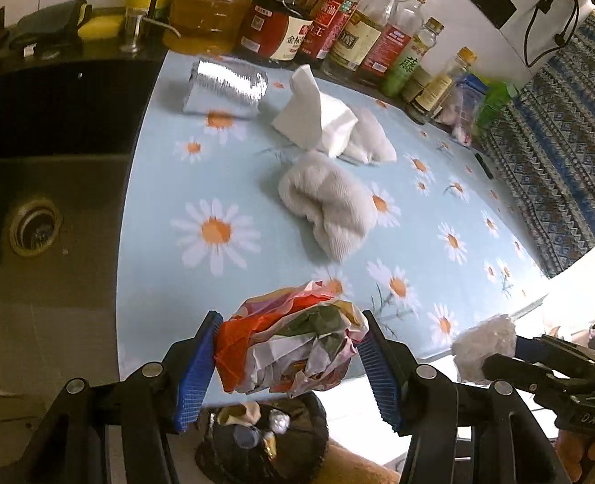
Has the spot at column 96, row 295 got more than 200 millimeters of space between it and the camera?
Yep

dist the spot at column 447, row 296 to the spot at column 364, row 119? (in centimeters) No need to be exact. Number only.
22

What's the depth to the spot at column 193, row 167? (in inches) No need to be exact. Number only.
9

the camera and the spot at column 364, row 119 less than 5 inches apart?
Nope

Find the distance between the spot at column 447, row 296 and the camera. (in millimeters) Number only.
283

